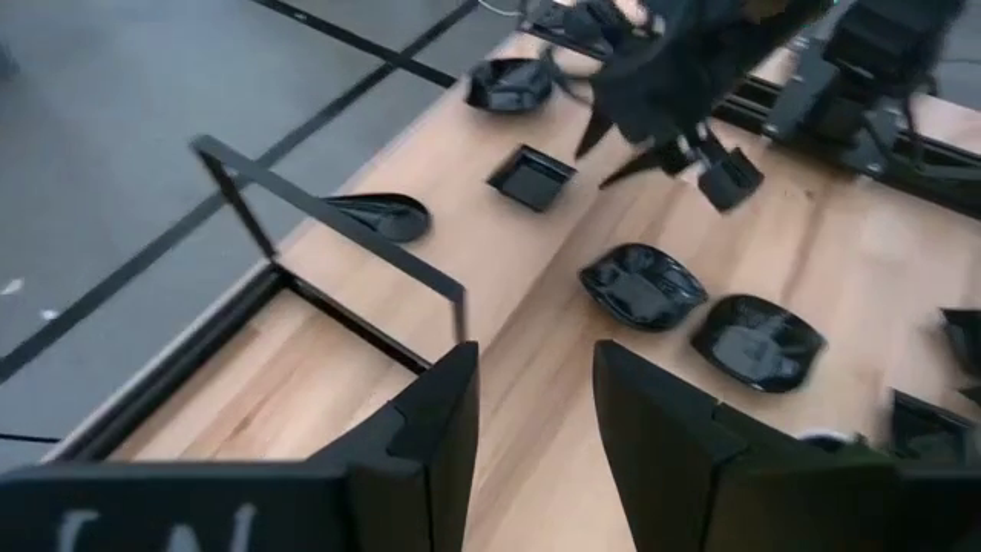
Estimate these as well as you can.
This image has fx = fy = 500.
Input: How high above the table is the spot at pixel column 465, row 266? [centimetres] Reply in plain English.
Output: Measured up from the table, the spot at pixel column 465, row 266 is at 4.5 cm.
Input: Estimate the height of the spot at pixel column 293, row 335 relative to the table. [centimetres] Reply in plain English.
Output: Relative to the table, the height of the spot at pixel column 293, row 335 is 0.0 cm.
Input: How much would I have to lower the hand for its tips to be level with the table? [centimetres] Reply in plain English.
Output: The fingertips are 28.7 cm off the table.
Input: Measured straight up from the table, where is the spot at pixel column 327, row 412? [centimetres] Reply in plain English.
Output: Relative to the table, the height of the spot at pixel column 327, row 412 is 0.0 cm.
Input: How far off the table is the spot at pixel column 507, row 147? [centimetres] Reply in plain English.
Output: The spot at pixel column 507, row 147 is 4.8 cm above the table.
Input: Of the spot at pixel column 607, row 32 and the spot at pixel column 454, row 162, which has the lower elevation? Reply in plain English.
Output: Of the spot at pixel column 607, row 32 and the spot at pixel column 454, row 162, the spot at pixel column 454, row 162 is lower.
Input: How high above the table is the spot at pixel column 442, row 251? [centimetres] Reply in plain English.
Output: Measured up from the table, the spot at pixel column 442, row 251 is at 4.6 cm.
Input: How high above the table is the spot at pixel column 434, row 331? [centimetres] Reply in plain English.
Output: The spot at pixel column 434, row 331 is 4.5 cm above the table.
